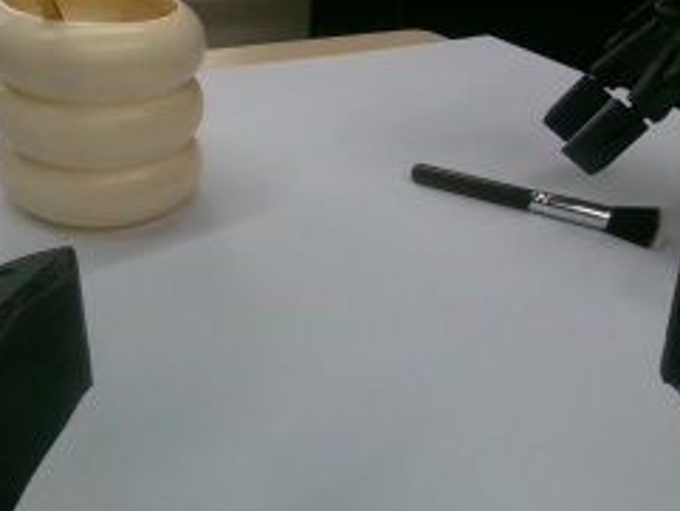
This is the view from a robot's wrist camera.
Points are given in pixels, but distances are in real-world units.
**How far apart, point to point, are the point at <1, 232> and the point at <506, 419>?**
Roughly 239 mm in a straight line.

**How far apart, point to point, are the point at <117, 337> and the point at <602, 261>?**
Roughly 254 mm in a straight line.

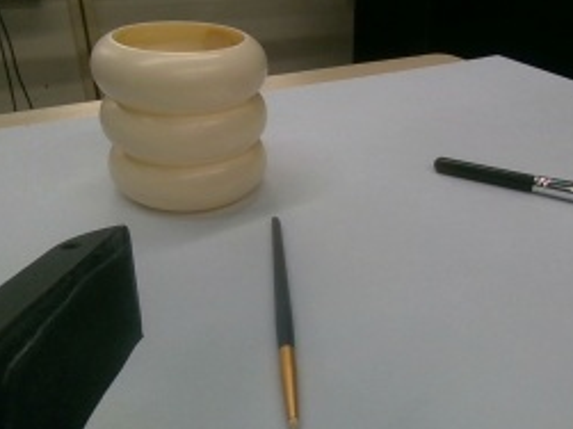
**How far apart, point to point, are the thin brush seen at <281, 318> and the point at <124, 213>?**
Roughly 137 mm in a straight line.

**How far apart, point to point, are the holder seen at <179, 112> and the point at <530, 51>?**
Roughly 1221 mm in a straight line.

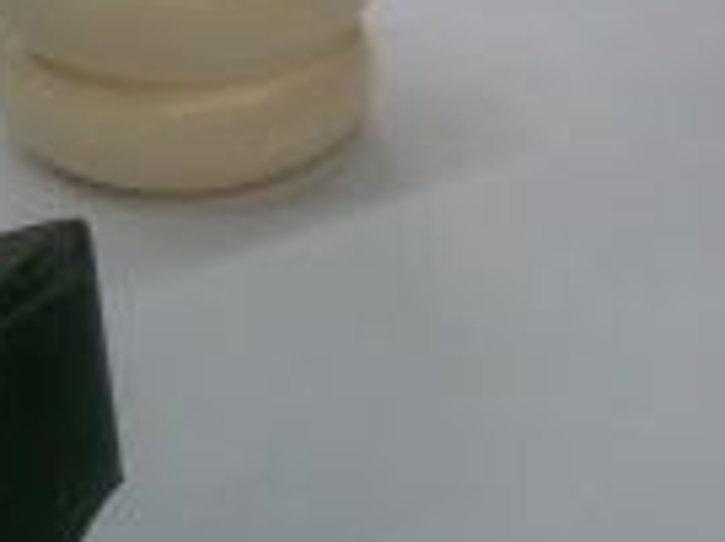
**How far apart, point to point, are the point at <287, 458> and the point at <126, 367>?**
Roughly 45 mm in a straight line.

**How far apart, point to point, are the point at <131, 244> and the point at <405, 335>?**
Roughly 74 mm in a straight line.

